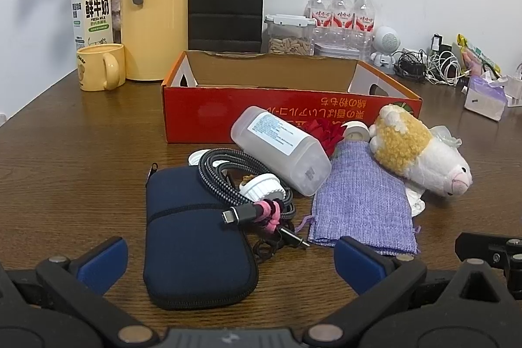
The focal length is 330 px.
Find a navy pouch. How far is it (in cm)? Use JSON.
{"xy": [198, 260], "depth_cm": 19.4}
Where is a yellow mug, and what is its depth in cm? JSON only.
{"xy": [99, 63], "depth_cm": 53.9}
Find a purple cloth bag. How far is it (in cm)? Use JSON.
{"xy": [360, 203], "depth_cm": 26.4}
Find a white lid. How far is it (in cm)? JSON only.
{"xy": [266, 185], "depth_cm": 25.1}
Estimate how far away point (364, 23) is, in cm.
75.7
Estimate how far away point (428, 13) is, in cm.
78.5
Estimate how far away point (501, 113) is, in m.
0.53
